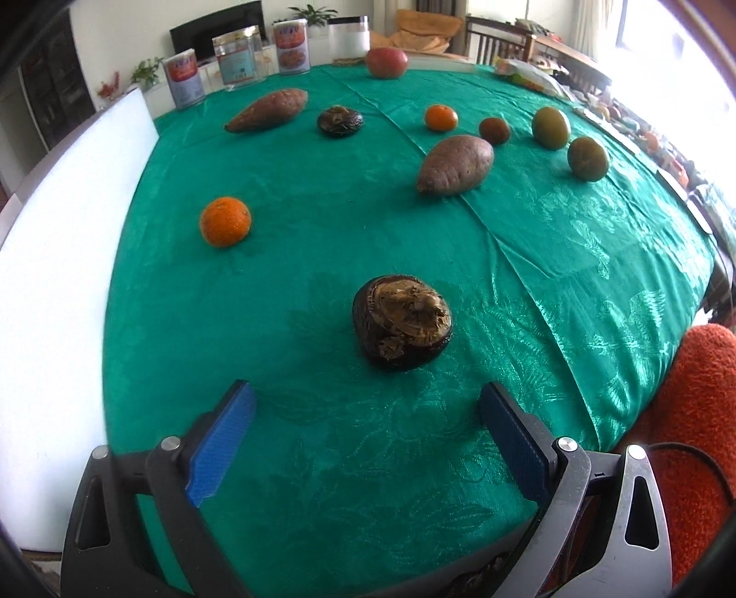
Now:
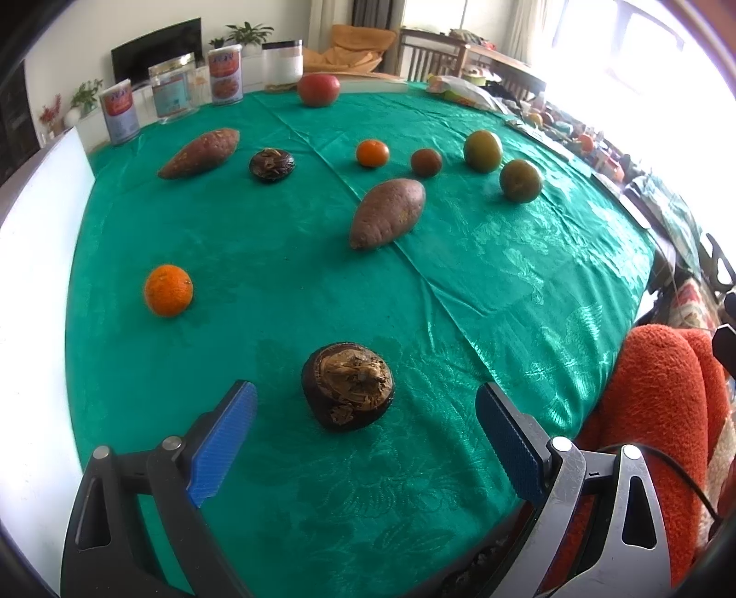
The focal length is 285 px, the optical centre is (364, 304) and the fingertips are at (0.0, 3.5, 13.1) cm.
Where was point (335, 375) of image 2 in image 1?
[390, 302]
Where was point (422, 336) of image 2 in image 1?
[485, 287]
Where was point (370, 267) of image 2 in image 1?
[435, 215]
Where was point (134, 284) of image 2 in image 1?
[192, 219]
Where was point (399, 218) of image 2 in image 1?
[466, 169]
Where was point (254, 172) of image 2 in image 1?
[321, 127]
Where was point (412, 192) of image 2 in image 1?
[480, 148]
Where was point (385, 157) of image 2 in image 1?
[453, 122]
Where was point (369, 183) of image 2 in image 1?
[437, 145]
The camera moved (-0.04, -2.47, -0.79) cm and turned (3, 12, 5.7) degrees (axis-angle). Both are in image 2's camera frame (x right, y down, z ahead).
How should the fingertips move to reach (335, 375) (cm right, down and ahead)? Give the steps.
Same point in image 1: (390, 302)
Lens distortion: small
With the camera's turn undone = (390, 302) rotated by (-3, -12, -5.7) degrees = (331, 317)
Shift in y = 317 − 375 = -58 px
Pixels from centre = 317 − 304 = 13 px
Depth = (focal length × move down − pixels from centre × move ahead) / shift = (285 × (-2.47) − 13 × (-0.79)) / (-58) = (-703.95 − (-10.27)) / (-58) = -693.68 / (-58) = 12.0 cm
Right of the camera = (x − centre x) × depth / focal length = (335 − 364) × 12.0 / 285 = -1.2 cm
Down from the camera = (y − centre y) × depth / focal length = (375 − 304) × 12.0 / 285 = 3.0 cm
Offset = (right, down, depth) − fingertips = (-1.2, 3.0, 12.0) − (0.0, 3.5, 13.1) = (-1.2, -0.5, -1.1) cm
Between the fingers? yes
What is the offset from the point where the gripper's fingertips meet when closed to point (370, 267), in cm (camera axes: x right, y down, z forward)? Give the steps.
Same point in image 1: (435, 215)
Lens distortion: too large to triangulate
Depth ≈ 18.5 cm
Right of the camera = (x − centre x) × depth / focal length = (370 − 364) × 18.5 / 285 = 0.4 cm
Down from the camera = (y − centre y) × depth / focal length = (267 − 304) × 18.5 / 285 = -2.4 cm
Offset = (right, down, depth) − fingertips = (0.4, -2.4, 18.5) − (0.0, 3.5, 13.1) = (0.4, -5.9, 5.4) cm
Between the fingers? no
